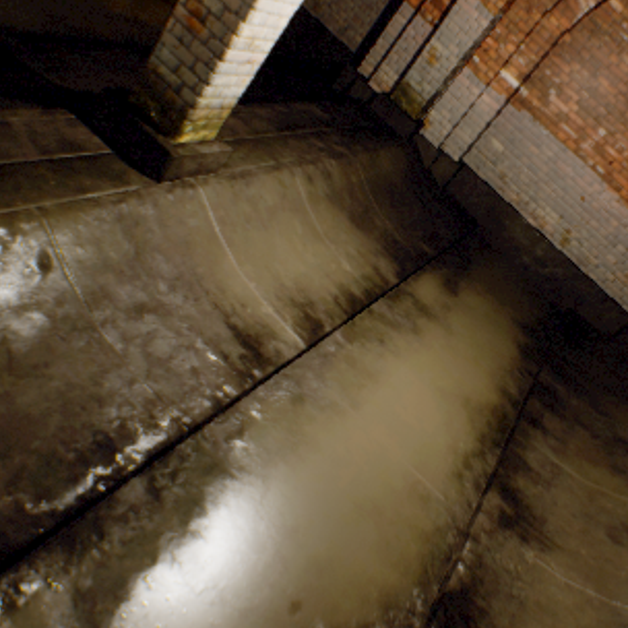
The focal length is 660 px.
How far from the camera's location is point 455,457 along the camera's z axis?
4972 millimetres

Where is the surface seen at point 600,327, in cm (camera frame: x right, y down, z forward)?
(386, 19, 836)

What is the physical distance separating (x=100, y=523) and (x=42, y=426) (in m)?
0.50

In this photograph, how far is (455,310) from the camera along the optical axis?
265 inches

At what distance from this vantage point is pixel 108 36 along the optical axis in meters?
6.72

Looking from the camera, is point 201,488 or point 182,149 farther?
point 182,149

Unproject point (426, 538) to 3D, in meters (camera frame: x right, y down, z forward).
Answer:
(0.74, 1.43, 4.22)

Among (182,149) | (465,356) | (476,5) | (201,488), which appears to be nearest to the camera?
(201,488)

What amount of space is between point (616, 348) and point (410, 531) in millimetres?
5182

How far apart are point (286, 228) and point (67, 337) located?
7.35ft

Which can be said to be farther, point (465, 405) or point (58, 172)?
point (465, 405)

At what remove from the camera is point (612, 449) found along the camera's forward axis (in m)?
5.87

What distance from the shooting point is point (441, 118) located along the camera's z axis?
27.0 feet

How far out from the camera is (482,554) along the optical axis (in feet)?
13.7

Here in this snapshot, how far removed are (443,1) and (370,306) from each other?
14.3ft

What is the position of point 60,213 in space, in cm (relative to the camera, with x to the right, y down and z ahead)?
(-128, -54, 380)

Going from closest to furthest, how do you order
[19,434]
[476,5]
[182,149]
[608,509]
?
[19,434] → [182,149] → [608,509] → [476,5]

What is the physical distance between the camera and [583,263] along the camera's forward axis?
8.30 meters

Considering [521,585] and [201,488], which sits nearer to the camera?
[201,488]

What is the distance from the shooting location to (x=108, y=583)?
121 inches

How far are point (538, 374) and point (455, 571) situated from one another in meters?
3.10

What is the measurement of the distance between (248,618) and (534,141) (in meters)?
6.87

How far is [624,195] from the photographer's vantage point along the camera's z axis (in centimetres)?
779
